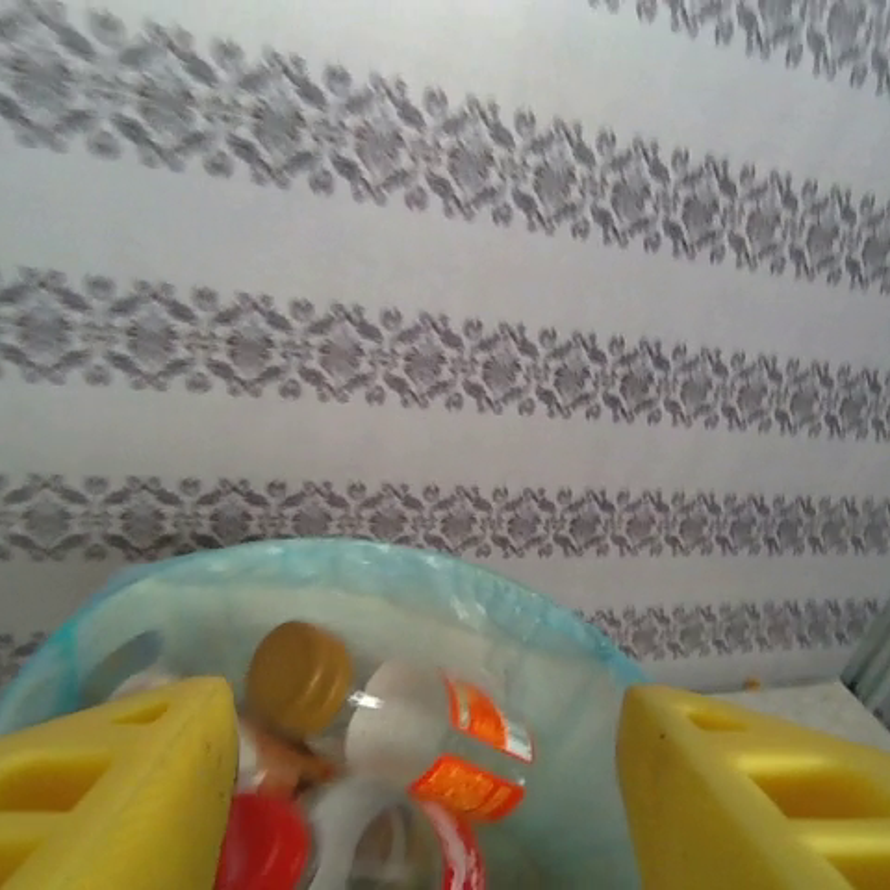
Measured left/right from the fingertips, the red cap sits 4.5cm left.
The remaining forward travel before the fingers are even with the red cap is 6.8cm.
